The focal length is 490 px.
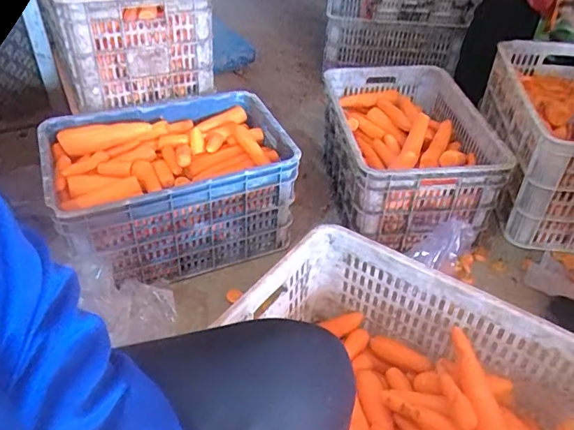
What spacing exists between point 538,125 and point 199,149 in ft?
2.796

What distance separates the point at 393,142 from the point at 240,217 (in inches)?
18.03

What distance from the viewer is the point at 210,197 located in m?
1.036

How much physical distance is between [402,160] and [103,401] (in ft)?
3.251

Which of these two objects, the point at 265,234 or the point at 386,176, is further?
the point at 265,234

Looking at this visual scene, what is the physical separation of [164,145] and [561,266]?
1.009 m

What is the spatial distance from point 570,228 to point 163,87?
43.34 inches

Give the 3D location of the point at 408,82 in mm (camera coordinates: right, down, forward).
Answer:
(373, -406, 1494)

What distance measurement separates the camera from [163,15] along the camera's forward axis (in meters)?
1.156

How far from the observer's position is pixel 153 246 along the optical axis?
1.059m

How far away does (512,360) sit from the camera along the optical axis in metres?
0.800

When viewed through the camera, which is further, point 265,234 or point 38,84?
point 38,84

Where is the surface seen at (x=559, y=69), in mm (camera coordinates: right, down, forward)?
(912, -487, 1630)

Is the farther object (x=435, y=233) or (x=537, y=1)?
(x=537, y=1)

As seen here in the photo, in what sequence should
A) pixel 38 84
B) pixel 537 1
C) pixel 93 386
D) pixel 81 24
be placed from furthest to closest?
pixel 38 84 > pixel 537 1 > pixel 81 24 > pixel 93 386

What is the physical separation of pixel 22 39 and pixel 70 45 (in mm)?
638

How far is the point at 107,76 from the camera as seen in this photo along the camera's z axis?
116.2 cm

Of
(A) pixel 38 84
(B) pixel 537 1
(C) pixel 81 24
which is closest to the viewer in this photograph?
(C) pixel 81 24

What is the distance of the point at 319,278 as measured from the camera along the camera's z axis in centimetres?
97.8

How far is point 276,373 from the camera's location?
427 mm

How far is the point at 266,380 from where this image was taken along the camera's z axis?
1.390 feet

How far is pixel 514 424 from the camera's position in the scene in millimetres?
746

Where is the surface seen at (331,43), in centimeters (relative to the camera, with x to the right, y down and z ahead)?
(17.9, -69.8, 198.3)
